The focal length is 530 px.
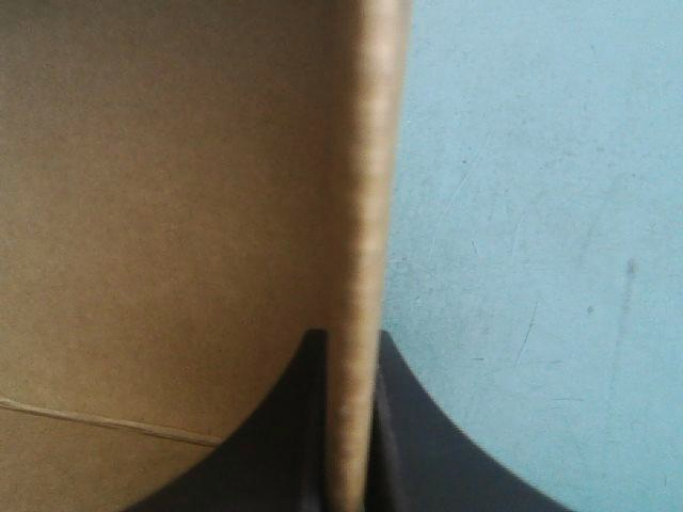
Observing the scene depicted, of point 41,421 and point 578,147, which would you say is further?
point 578,147

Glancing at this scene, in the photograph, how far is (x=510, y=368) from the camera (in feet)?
1.024

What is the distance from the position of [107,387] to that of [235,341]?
2.02 inches

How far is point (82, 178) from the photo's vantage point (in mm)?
173

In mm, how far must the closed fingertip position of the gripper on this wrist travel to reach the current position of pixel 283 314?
59

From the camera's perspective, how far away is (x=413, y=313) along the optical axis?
315 millimetres

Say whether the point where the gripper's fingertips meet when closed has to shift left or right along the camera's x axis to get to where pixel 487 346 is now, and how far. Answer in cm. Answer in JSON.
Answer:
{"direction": "right", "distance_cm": 8.6}

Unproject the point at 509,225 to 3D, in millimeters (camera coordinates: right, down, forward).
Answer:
(105, -3, 327)

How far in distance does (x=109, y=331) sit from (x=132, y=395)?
0.025 meters

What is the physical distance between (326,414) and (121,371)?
0.414 ft

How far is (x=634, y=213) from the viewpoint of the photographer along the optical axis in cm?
33.1

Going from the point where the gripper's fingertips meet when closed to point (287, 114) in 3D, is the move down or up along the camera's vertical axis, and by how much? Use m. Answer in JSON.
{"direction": "up", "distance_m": 0.068}

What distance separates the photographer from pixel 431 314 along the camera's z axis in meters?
0.316

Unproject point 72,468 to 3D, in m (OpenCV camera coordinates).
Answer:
(-0.097, 0.086, 0.192)

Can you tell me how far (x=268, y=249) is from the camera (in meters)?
0.173

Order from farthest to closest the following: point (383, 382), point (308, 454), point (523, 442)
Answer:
point (523, 442) → point (383, 382) → point (308, 454)

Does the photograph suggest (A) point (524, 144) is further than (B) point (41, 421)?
Yes

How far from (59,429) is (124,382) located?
1.31 inches

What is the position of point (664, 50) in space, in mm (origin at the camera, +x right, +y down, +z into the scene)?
(214, -119, 350)

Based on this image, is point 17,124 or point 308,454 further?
point 17,124

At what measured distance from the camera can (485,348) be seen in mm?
314

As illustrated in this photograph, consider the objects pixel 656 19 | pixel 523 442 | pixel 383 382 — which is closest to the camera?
pixel 383 382

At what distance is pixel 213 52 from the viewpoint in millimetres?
161

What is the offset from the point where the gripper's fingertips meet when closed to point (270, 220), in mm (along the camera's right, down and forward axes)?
(-24, -36, 49)

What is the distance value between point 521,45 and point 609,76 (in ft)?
0.199

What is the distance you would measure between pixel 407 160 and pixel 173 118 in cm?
19.0

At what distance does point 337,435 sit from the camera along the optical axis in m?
0.094
